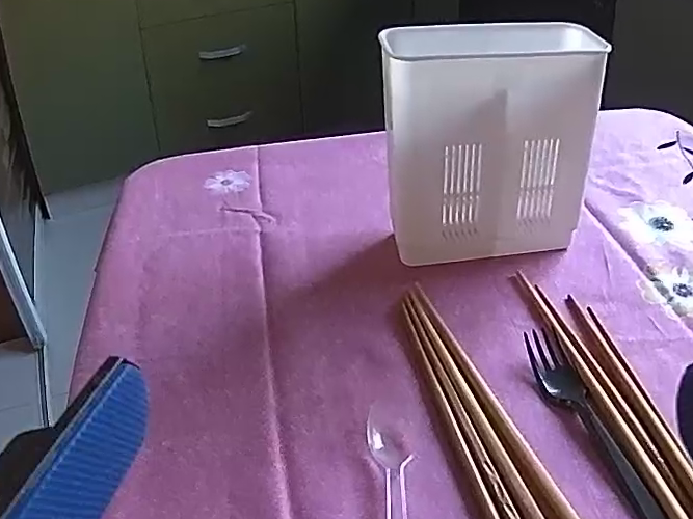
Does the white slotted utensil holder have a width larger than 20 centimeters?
nope
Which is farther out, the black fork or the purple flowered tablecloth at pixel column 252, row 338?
the purple flowered tablecloth
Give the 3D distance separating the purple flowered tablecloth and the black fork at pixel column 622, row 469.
23 centimeters
